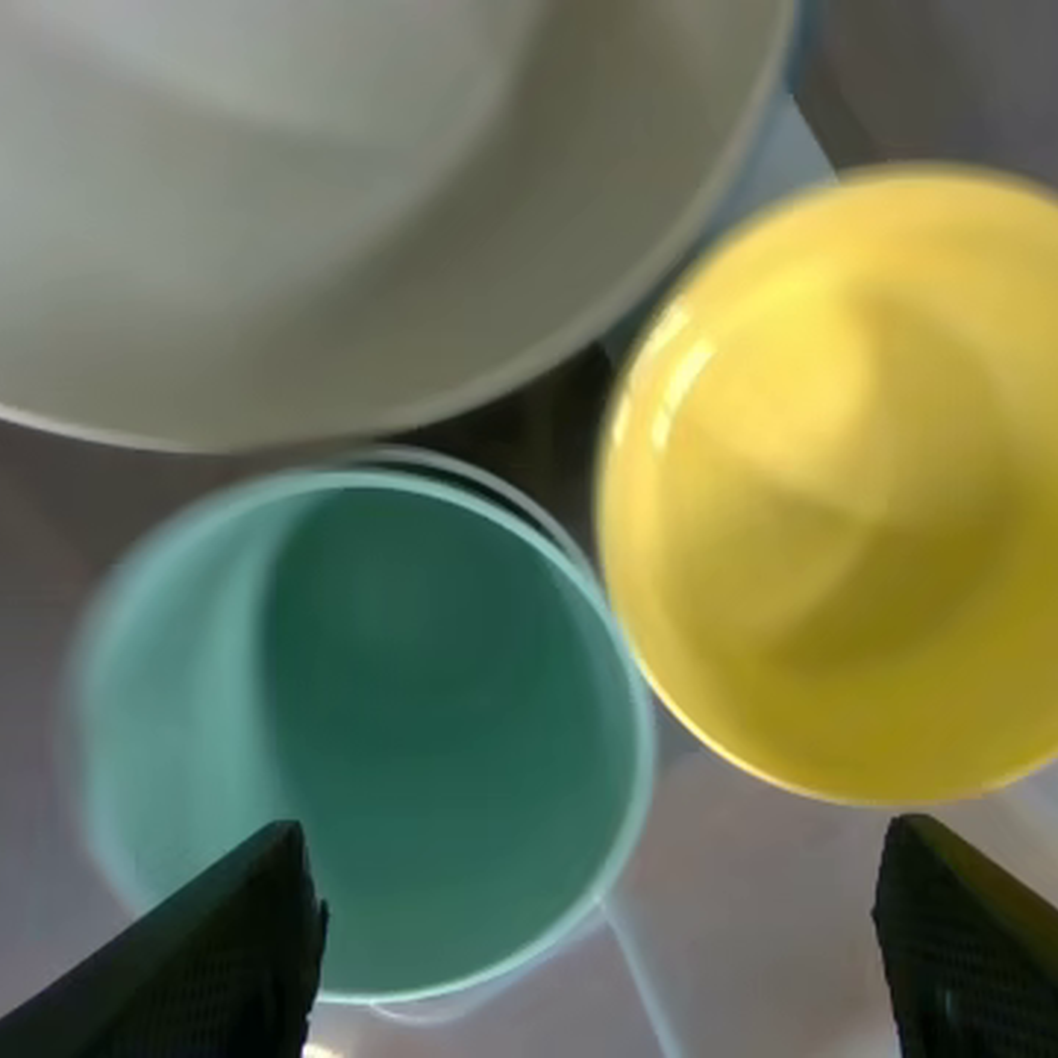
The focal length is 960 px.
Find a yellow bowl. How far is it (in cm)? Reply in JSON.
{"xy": [909, 465], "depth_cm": 22.3}
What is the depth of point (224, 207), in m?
0.199
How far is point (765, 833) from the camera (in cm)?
26.3
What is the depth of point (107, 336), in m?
0.176
